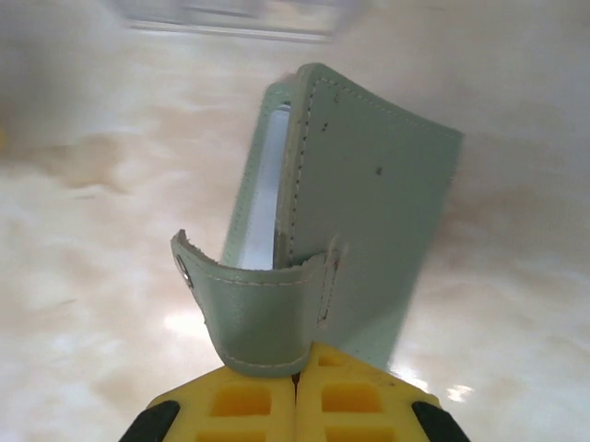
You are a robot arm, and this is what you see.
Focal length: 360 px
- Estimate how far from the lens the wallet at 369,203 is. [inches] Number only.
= 4.1
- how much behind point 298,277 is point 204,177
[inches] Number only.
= 3.8
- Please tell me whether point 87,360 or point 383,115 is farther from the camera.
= point 87,360
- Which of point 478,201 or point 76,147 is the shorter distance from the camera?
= point 478,201
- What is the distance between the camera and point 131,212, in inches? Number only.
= 6.7
